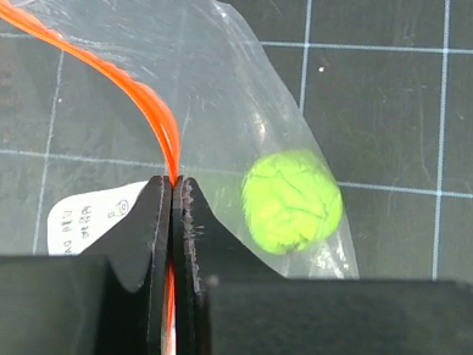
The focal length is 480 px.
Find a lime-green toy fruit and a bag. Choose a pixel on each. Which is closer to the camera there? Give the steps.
Lime-green toy fruit: pixel (291, 198), depth: about 36.2 cm
Bag: pixel (77, 88), depth: about 43.1 cm
Comparison: 36.2 < 43.1
Answer: lime-green toy fruit
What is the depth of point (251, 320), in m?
0.035
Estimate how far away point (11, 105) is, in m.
0.442
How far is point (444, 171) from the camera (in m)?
0.353
